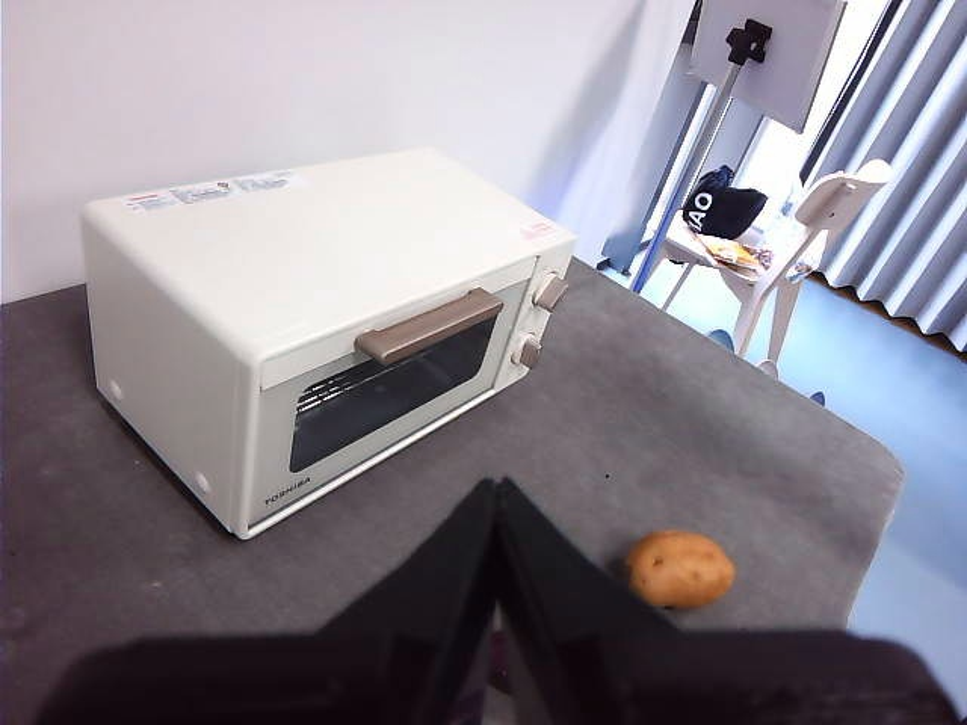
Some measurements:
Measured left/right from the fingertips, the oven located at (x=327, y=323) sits 110 mm to the left.
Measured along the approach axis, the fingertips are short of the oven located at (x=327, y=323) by 319 mm.
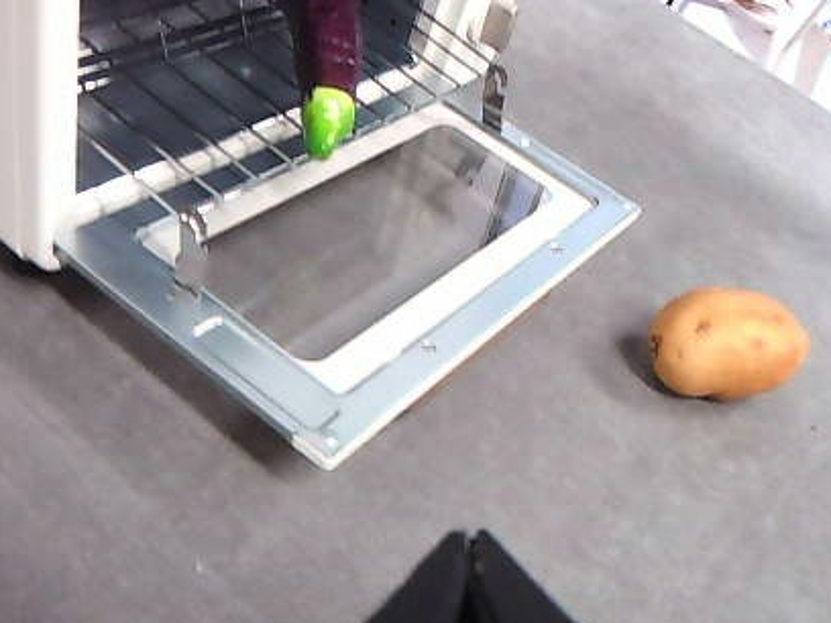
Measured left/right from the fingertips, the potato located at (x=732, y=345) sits 142 mm to the right.
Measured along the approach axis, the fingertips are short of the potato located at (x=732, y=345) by 369 mm.
